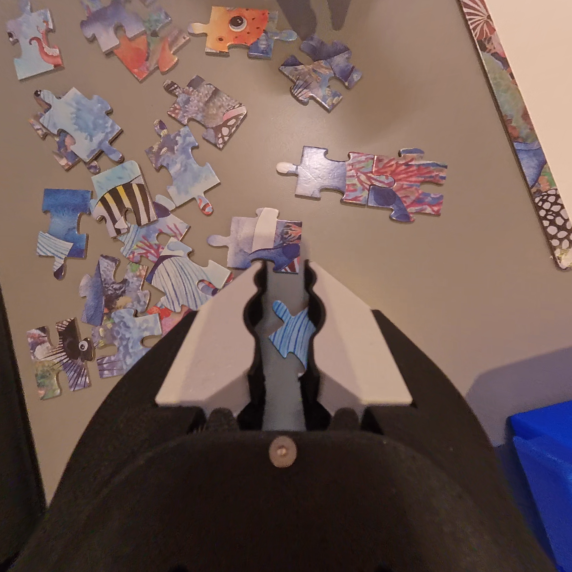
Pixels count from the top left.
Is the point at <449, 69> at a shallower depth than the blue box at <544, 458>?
no
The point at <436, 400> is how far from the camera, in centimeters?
6.4 centimeters
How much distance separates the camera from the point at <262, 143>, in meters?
0.162 meters
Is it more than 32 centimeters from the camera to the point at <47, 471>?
no
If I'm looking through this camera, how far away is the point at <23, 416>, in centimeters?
15.7 centimeters
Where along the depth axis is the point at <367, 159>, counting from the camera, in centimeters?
15.7 centimeters
